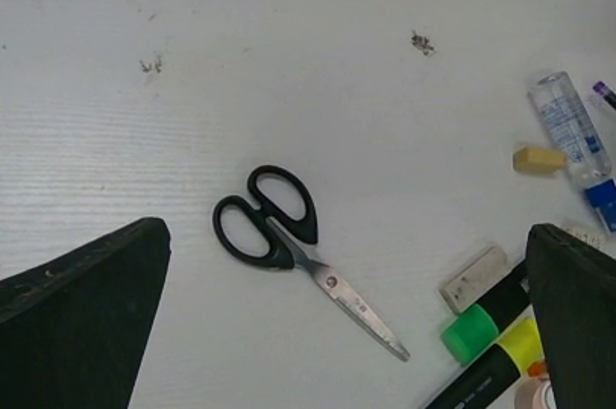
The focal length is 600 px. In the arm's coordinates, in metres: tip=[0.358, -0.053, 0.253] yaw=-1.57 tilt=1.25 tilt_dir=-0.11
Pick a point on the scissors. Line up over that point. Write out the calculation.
Scissors: at (284, 243)
Spot straight below the gripper: (234, 318)
Gap right in the image ≈ 0.027 m
Gap up in the image ≈ 0.047 m
Image right, in the arm's axes = (cos(yaw), sin(yaw)) = (cos(-1.57), sin(-1.57)) = (0.001, -1.000)
Image up, in the arm's axes = (-sin(yaw), cos(yaw)) = (1.000, 0.001)
Move = gap right × image right + gap up × image up = 0.027 × (0.001, -1.000) + 0.047 × (1.000, 0.001) = (0.047, -0.027) m
Target = tip + move = (0.358, -0.053) + (0.047, -0.027) = (0.405, -0.080) m
Distance to move = √(0.047² + (-0.027)²) = 0.054 m
Lined up before the move (within 0.02 m)? 0.054 ≥ 0.02, so no
